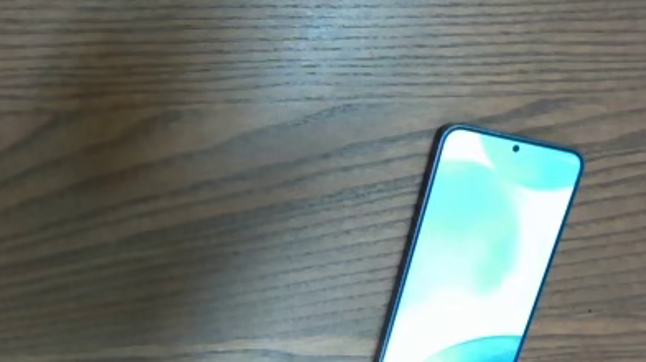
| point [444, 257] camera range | 27.3 centimeters. |
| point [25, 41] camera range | 23.0 centimeters. |
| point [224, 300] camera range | 26.8 centimeters. |
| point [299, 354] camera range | 28.1 centimeters. |
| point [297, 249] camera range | 26.8 centimeters. |
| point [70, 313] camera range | 25.7 centimeters. |
